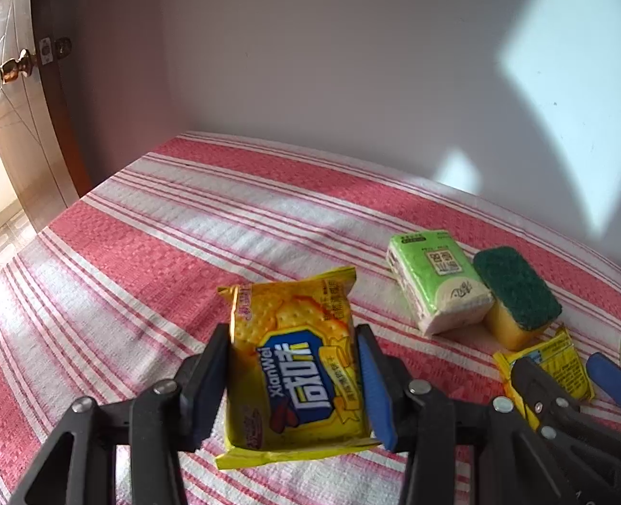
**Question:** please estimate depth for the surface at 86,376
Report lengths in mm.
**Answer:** ~126 mm

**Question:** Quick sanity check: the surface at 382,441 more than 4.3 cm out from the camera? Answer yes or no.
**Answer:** yes

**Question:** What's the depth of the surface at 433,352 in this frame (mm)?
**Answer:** ~156 mm

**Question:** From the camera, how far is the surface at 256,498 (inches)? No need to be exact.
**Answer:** ~4 in

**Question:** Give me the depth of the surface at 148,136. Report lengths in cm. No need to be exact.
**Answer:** ~47 cm

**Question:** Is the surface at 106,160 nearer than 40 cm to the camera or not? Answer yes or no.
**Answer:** no

